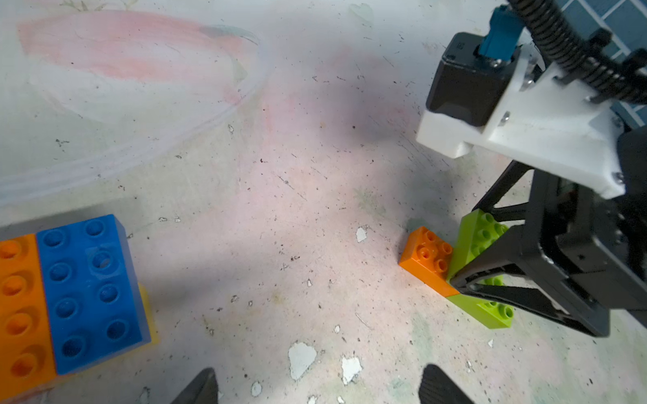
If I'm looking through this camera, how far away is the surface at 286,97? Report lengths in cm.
about 26.1 cm
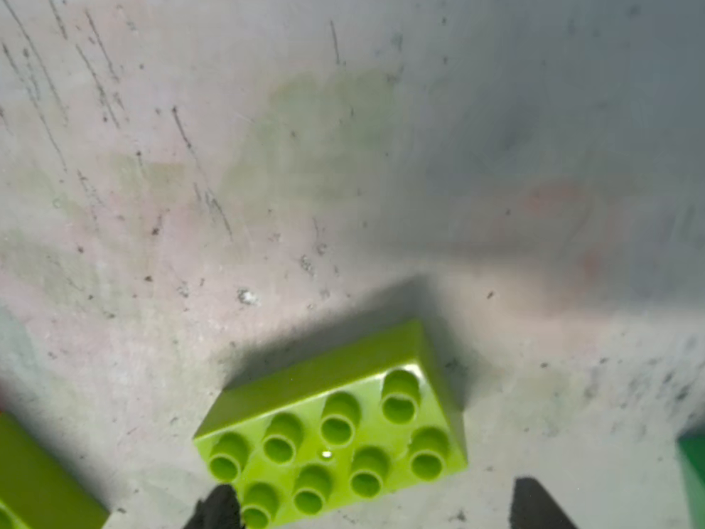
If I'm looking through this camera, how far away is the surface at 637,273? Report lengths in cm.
about 11.6 cm
